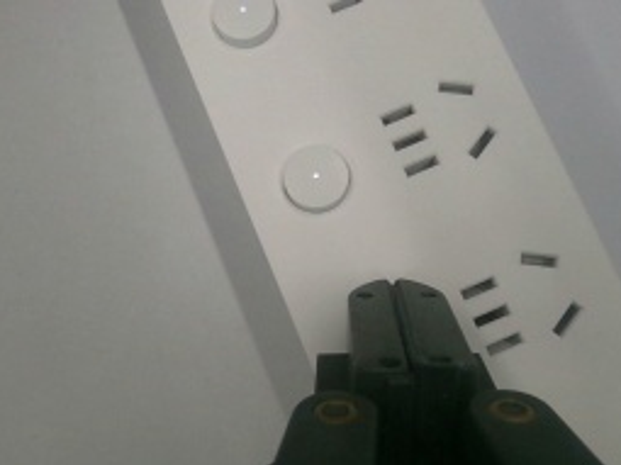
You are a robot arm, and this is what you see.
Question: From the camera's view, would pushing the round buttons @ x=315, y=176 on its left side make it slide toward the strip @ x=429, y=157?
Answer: yes

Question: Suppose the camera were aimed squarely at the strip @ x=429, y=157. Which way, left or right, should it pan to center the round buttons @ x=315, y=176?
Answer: left

